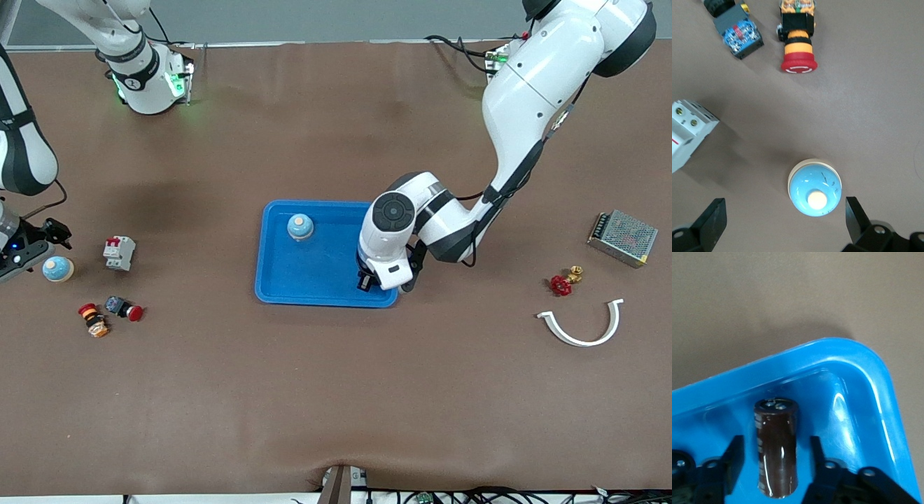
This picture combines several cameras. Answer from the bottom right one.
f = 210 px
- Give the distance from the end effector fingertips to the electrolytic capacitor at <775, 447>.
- 4.1 centimeters, roughly.
